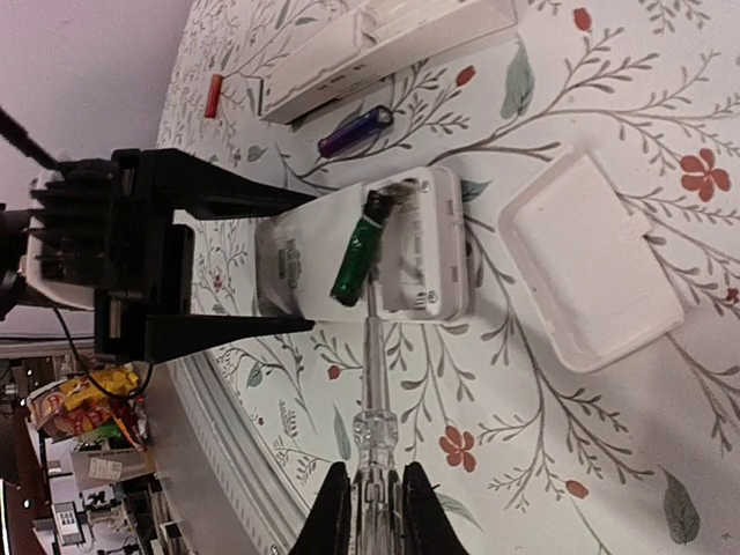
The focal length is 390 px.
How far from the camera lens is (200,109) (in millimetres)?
369

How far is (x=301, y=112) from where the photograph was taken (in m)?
0.202

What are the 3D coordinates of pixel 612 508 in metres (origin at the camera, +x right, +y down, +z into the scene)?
(0.074, 0.071, 0.091)

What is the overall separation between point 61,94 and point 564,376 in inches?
28.43

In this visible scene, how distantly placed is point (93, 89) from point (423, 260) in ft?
2.134

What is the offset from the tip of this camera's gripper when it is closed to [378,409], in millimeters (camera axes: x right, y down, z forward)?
(0, -17, 7)

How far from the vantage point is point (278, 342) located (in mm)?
235

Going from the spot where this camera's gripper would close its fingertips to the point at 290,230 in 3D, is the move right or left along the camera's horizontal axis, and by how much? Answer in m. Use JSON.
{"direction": "left", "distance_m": 0.041}

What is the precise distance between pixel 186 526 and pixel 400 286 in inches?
24.70

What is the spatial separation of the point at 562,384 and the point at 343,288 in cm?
8.1

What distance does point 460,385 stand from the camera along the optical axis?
0.136m

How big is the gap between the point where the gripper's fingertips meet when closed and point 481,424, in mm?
52

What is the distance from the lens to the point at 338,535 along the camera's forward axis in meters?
0.061

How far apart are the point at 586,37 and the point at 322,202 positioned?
4.85 inches

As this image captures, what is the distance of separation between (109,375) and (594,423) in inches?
33.22

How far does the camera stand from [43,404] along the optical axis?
575mm

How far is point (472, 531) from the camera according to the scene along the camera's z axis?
12.9cm

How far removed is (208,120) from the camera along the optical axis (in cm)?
34.4

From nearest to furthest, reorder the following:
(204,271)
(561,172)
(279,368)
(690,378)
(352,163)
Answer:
(690,378) → (561,172) → (352,163) → (279,368) → (204,271)

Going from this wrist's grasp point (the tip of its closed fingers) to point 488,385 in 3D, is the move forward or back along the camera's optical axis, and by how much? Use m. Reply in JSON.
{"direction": "forward", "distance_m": 0.034}

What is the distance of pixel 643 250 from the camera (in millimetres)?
88

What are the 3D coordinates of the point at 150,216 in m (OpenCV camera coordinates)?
(-0.098, -0.026, 0.156)

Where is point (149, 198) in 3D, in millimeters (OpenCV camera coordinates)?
(-99, -34, 154)

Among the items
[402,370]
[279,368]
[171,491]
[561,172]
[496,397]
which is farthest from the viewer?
[171,491]

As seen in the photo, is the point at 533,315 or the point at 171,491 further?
the point at 171,491

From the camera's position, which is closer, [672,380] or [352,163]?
[672,380]

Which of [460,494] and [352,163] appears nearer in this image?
[460,494]
